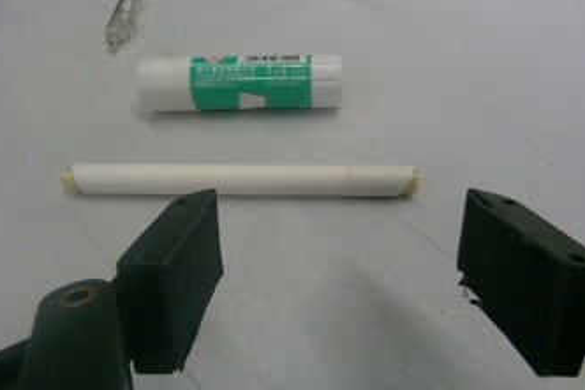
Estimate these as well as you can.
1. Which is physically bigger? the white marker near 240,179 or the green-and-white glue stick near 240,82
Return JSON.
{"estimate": "white marker"}
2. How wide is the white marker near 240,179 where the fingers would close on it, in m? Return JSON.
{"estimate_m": 0.013}
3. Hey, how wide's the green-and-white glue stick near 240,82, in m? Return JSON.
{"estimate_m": 0.024}
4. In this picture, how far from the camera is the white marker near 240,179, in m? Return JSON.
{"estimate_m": 0.159}
